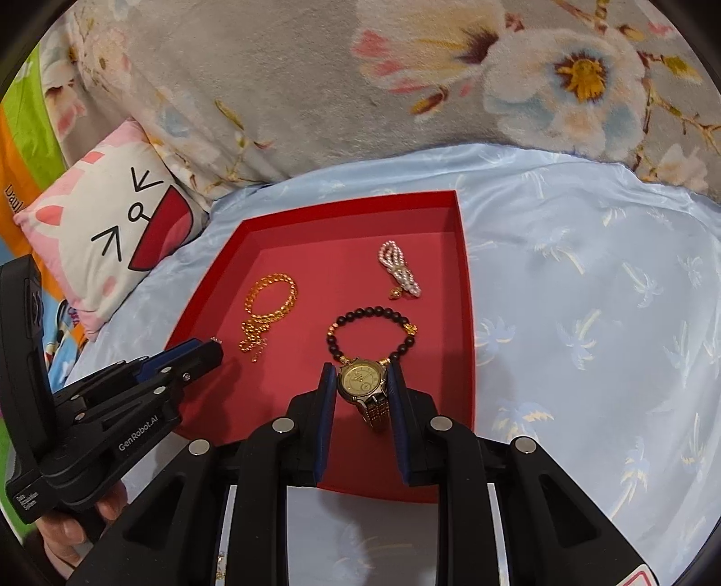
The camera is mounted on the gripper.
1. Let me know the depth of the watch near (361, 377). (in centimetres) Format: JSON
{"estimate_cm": 12.1}
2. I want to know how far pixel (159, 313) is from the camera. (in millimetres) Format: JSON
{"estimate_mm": 326}
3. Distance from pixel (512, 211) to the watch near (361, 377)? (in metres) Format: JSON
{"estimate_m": 0.224}
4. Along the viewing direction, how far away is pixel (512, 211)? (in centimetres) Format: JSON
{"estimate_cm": 23.6}
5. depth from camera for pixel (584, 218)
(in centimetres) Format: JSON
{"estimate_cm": 20.1}
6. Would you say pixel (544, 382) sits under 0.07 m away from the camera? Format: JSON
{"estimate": false}
